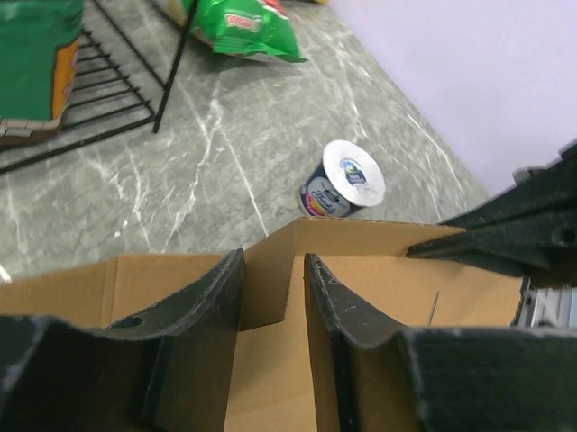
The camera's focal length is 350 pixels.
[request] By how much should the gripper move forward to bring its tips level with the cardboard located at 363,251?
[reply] 4.0 cm.
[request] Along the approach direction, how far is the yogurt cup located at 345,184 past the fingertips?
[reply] 14.4 cm.
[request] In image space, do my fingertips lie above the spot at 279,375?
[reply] Yes.
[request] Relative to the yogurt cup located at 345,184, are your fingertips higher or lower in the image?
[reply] Lower.
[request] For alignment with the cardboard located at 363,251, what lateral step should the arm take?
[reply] 5.2 cm to the right.
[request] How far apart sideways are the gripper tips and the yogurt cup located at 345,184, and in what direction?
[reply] 5.6 cm to the right.
